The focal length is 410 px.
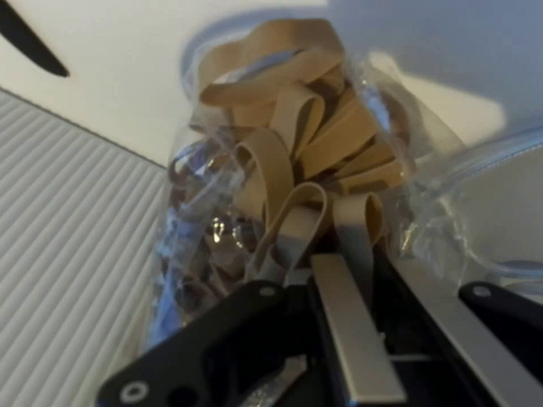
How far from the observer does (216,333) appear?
0.100m

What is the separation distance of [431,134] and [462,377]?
131mm

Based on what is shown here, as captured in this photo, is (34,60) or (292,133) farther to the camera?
(34,60)

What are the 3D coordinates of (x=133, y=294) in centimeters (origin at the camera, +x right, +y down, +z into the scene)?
(-6.9, 4.5, 20.6)

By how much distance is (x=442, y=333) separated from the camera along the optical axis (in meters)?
0.094

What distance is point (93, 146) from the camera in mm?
252

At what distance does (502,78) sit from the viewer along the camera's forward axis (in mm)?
166

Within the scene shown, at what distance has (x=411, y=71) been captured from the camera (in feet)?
0.573

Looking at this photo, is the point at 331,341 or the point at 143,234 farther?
the point at 143,234

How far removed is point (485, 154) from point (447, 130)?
0.073 ft

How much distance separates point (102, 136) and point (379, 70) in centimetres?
17.1

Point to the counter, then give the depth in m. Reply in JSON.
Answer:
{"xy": [115, 53], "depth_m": 0.208}

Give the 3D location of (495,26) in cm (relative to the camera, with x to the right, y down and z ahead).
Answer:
(8.2, -6.5, 15.4)

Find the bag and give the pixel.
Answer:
[214,194]

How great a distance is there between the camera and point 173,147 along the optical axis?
0.790 ft

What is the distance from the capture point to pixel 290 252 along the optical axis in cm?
13.0

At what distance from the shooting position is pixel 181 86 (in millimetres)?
212

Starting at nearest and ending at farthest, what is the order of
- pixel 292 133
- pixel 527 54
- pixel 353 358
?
pixel 353 358
pixel 292 133
pixel 527 54
